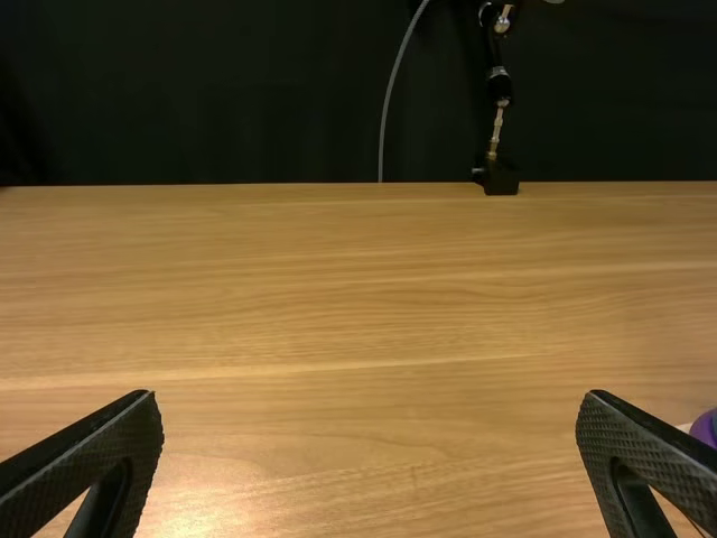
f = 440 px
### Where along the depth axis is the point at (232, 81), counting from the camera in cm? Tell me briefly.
In this image, the depth of the point at (232, 81) is roughly 58.4 cm.

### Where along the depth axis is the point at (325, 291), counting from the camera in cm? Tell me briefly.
In this image, the depth of the point at (325, 291) is roughly 39.2 cm.

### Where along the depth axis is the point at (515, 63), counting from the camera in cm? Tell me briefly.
In this image, the depth of the point at (515, 63) is roughly 62.6 cm.

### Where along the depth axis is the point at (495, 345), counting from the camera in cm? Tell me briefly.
In this image, the depth of the point at (495, 345) is roughly 34.0 cm.

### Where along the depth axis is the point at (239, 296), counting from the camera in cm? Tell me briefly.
In this image, the depth of the point at (239, 296) is roughly 38.2 cm.

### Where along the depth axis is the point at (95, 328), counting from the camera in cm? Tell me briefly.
In this image, the depth of the point at (95, 328) is roughly 33.9 cm.

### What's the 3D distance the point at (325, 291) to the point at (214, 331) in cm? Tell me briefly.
The 3D distance between the point at (325, 291) and the point at (214, 331) comes to 10.0 cm.

